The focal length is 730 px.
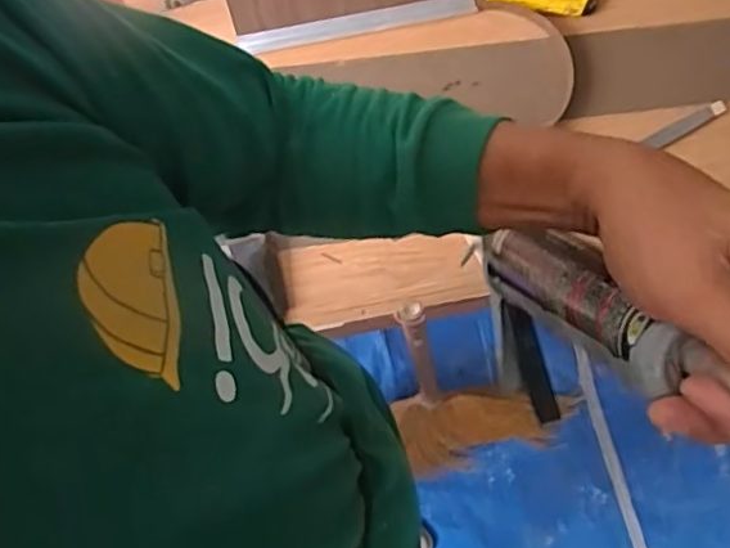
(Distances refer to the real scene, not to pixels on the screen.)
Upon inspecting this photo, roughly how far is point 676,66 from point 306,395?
0.802 m

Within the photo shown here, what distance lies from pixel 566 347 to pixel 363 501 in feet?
3.685

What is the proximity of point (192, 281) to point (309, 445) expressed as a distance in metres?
0.116

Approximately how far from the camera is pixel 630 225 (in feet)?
1.016

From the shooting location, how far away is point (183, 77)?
1.141 ft

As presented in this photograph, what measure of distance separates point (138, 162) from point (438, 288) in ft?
2.174

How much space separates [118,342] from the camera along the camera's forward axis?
0.257 metres

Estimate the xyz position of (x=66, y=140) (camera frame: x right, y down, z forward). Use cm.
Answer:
(-10.5, -4.7, 25.4)

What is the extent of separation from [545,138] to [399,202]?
3.55 inches

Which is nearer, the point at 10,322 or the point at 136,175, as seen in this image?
the point at 10,322

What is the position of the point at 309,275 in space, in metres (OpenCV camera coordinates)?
(-0.071, 0.002, 0.927)

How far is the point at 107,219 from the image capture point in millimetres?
261

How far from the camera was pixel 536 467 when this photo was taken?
1.482 m

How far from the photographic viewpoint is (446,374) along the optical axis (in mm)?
1502

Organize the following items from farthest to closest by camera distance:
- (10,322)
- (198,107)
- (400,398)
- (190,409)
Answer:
(400,398), (198,107), (190,409), (10,322)

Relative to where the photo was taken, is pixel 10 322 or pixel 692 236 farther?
pixel 692 236

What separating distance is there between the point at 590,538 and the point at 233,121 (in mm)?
1324

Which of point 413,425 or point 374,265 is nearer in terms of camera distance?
point 374,265

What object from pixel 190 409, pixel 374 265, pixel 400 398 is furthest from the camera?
pixel 400 398

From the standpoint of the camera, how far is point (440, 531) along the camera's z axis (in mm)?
1458

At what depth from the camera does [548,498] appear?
1.472 m

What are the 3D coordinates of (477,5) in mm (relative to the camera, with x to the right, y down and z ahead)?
(150, -358, 971)

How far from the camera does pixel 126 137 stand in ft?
0.931
